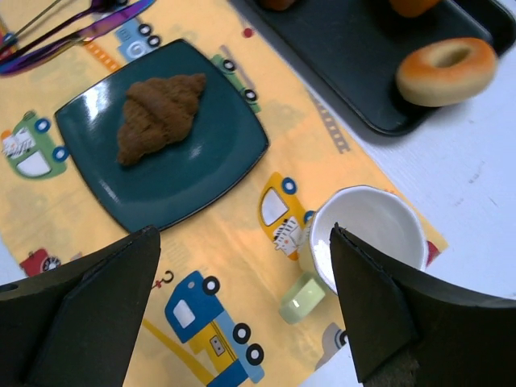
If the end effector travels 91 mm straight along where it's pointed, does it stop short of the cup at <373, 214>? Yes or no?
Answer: No
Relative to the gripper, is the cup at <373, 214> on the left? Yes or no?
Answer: No
